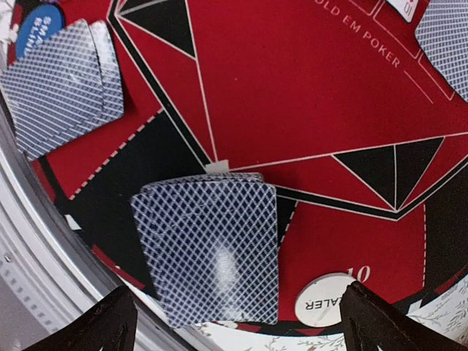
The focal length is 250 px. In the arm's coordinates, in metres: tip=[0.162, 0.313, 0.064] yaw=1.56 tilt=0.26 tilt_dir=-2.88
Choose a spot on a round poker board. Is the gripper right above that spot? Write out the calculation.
Round poker board: at (319, 95)
Going straight down, the gripper lands at: (241, 271)
Error right in the image: about 0.041 m
Error up in the image: about 0.084 m
Image right, in the arm's axes = (cos(yaw), sin(yaw)) = (cos(1.56), sin(1.56)) = (0.011, 1.000)
Image up, in the arm's axes = (-sin(yaw), cos(yaw)) = (-1.000, 0.011)
Move = error right * image right + error up * image up = 0.041 * (0.011, 1.000) + 0.084 * (-1.000, 0.011) = (-0.084, 0.042) m
New position = tip + move = (0.162, 0.313) + (-0.084, 0.042) = (0.078, 0.355) m
Length of the move = sqrt((-0.084)^2 + 0.042^2) = 0.094 m
Lined up (within 0.02 m)? 0.094 >= 0.02, so no
